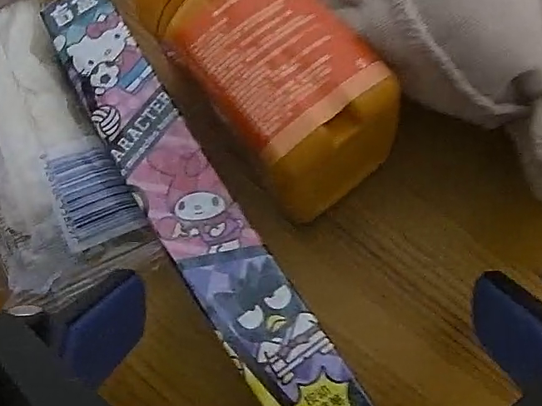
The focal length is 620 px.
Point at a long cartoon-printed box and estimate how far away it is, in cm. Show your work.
Pixel: (277, 343)
Edges: (163, 245), (233, 199)
Apparent span = √((233 - 163)² + (245 - 199)²) = 84 px
Real span ≈ 2.2 cm
Distance = focal length · real span / apparent span = 620 · 2.2 / 84 = 16.2 cm
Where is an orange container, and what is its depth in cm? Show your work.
Pixel: (300, 87)
Edges: (212, 98), (328, 10)
Apparent span = √((328 - 212)² + (98 - 10)²) = 146 px
Real span ≈ 3.9 cm
Distance = focal length · real span / apparent span = 620 · 3.9 / 146 = 16.6 cm
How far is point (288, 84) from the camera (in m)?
0.158
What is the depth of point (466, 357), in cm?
16.8
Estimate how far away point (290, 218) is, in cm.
18.1
